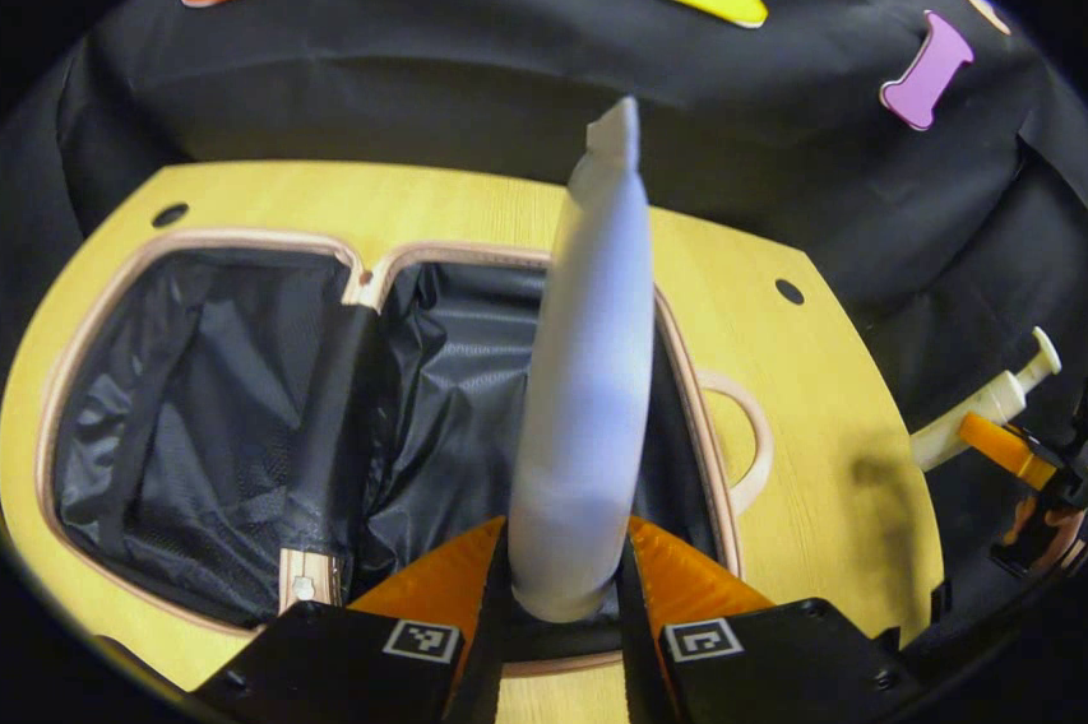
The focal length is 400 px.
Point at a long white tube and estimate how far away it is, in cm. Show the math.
Pixel: (592, 381)
Endpoints: (532, 352), (650, 369)
Size in the image = √((650 − 532)² + (369 − 352)²) = 119 px
Real size ≈ 2.9 cm
Depth = focal length × real size ÷ size in the image = 400 × 2.9 ÷ 119 = 9.7 cm
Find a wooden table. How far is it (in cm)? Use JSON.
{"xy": [853, 496], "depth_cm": 32.3}
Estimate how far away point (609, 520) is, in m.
0.094
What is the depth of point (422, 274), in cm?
28.0
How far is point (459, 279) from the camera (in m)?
0.293
